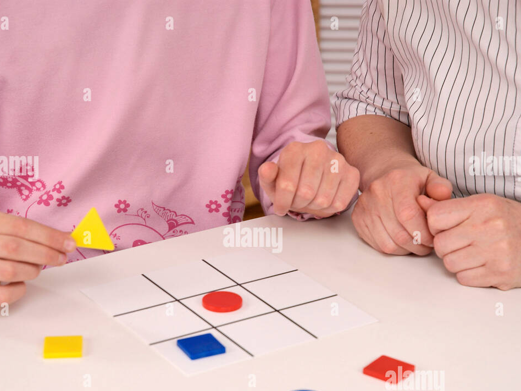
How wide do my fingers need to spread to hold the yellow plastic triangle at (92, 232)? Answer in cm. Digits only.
3.9
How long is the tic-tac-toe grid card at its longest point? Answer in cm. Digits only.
27.0
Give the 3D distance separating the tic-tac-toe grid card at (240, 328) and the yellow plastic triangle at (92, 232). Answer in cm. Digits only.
18.2
